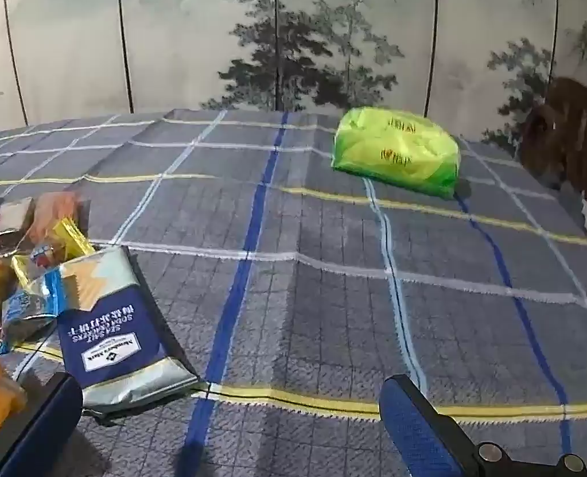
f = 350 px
[request] Along the viewing direction, how far away is point (16, 262)?
[reply] Roughly 19.7 cm from the viewpoint.
[request] What distance is point (470, 330) from the camera at?
[reply] Estimated at 20.4 cm.
[request] Tell me how far it is between point (16, 262) and point (101, 437).
[reply] Around 15.4 cm, point to point.
[request] Tell me if point (370, 121) is beyond 70 cm from the camera. Return a boolean.
[reply] False
